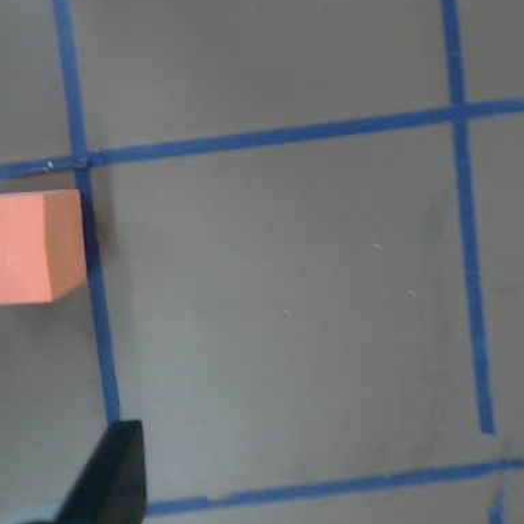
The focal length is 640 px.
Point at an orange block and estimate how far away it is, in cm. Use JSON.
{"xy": [11, 244], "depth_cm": 34.8}
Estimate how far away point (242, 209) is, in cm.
40.8
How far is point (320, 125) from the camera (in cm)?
40.4
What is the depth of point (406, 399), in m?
0.42
